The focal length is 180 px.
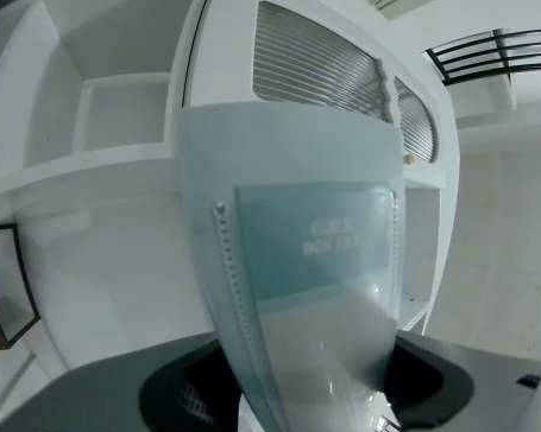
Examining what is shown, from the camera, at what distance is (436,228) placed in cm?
40.8

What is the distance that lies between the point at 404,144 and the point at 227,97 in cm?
33.1

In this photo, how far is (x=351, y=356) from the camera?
59 mm

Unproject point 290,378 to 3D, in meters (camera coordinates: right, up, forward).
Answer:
(0.005, -0.067, 0.057)

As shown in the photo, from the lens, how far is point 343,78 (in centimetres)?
22.6

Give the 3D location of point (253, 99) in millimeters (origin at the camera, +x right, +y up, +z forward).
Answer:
(-20, 114, 167)

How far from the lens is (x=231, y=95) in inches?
6.24

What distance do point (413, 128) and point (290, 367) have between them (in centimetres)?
48.1

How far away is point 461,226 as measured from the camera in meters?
2.208

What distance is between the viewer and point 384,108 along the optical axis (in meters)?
0.264

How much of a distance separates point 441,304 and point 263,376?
179.84 inches

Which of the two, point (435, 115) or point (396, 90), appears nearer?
point (396, 90)

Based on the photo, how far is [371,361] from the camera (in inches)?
2.36

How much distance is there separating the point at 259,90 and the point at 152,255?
1.130 feet

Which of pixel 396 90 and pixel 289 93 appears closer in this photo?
pixel 289 93

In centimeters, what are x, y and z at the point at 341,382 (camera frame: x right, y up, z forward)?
(3.0, -7.9, 5.8)

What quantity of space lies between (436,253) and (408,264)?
0.358ft

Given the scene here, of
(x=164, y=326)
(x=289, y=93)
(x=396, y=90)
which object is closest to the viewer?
(x=289, y=93)

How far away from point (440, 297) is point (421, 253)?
154.41 inches

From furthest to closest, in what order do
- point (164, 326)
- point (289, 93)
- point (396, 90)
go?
1. point (164, 326)
2. point (396, 90)
3. point (289, 93)

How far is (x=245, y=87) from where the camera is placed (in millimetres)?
163

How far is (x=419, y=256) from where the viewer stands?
0.458 meters
